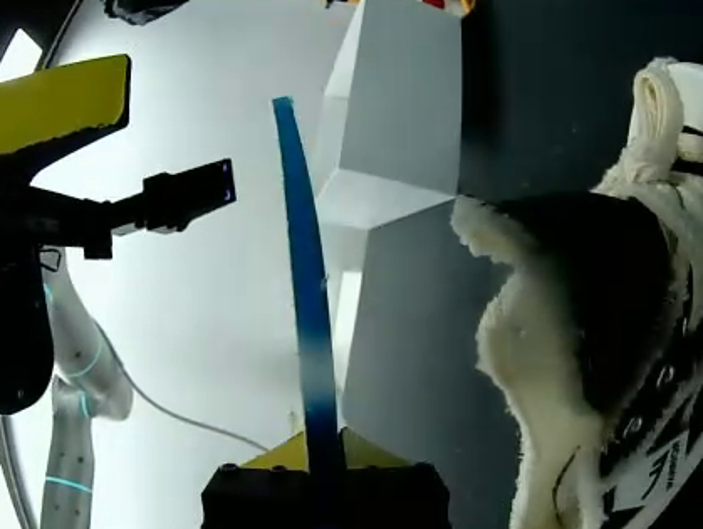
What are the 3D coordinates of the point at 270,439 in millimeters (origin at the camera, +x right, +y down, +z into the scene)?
(-363, 789, 1448)

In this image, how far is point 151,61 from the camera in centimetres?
142.0

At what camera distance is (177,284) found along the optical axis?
141.7cm

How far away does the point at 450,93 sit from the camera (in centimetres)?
39.9

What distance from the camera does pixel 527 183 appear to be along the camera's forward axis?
272 mm

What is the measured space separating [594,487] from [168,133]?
1782 mm

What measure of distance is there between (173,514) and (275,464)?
6.344 ft

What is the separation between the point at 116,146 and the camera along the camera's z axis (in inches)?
54.38

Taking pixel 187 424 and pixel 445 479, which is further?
pixel 187 424

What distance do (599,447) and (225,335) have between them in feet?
5.00

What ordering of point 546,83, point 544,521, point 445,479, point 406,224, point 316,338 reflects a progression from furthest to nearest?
point 406,224
point 445,479
point 546,83
point 544,521
point 316,338

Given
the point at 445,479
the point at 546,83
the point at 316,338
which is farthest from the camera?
the point at 445,479

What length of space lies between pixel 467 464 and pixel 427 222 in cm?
30.7

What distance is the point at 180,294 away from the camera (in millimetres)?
1418

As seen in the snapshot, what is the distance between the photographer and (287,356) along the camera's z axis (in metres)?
1.50

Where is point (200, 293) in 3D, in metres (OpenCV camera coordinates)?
(-0.650, 0.113, 1.434)

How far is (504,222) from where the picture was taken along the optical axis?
8.1 cm

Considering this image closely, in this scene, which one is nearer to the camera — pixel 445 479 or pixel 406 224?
pixel 445 479

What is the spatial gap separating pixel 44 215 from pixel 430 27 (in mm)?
476

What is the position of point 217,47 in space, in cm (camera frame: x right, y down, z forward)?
(-64.9, -112.8, 147.6)

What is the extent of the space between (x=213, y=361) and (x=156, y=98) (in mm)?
1309

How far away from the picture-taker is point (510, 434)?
0.23m

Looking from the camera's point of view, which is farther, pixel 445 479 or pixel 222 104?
pixel 222 104
